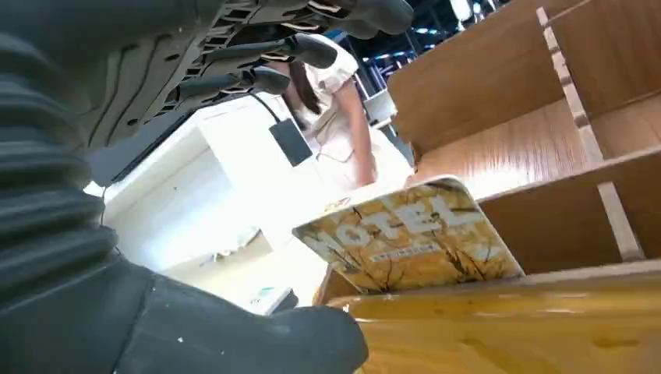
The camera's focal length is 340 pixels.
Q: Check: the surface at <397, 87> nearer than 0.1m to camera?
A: no
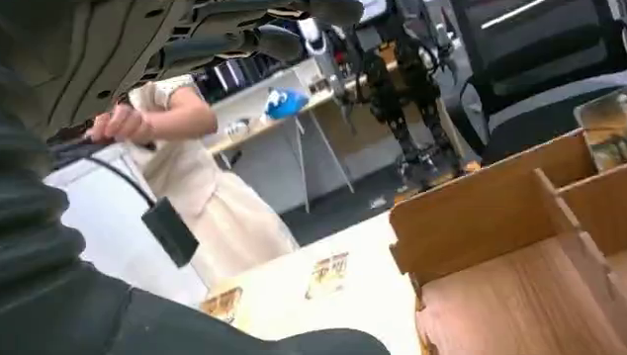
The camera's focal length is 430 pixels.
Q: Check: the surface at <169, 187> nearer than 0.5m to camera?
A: no
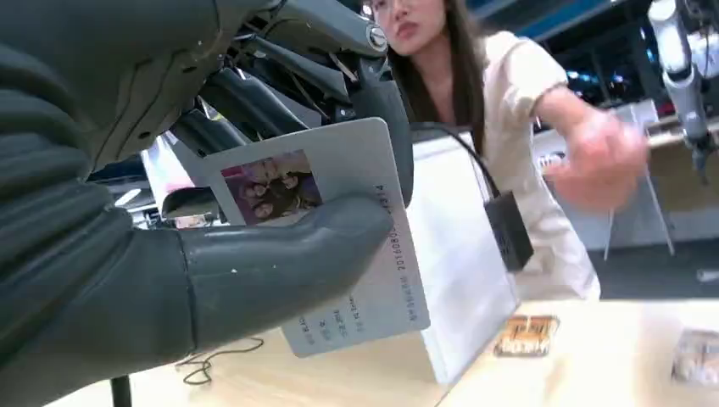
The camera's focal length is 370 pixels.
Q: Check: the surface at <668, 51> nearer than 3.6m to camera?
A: yes
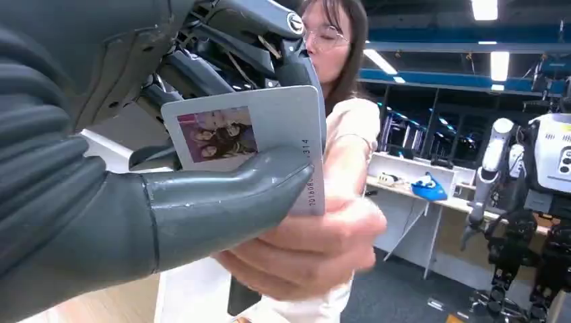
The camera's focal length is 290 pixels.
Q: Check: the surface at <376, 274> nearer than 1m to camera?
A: no
